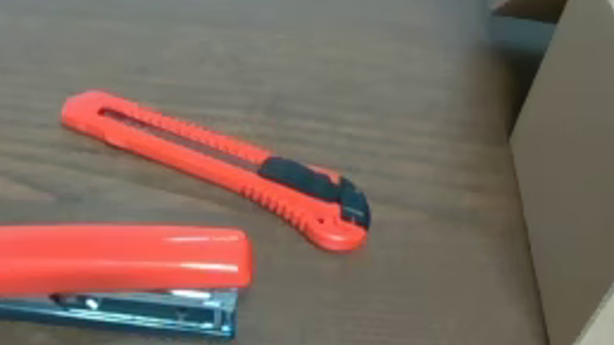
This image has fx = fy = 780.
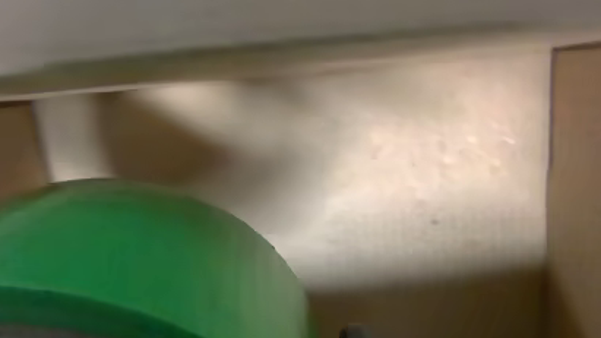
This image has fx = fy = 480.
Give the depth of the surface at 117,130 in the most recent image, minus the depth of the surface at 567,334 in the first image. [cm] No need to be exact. -11 cm
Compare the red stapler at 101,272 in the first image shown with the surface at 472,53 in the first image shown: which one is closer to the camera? the red stapler at 101,272 in the first image shown
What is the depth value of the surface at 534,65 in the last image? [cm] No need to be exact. 16 cm
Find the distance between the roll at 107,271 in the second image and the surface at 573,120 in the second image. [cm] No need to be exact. 15 cm
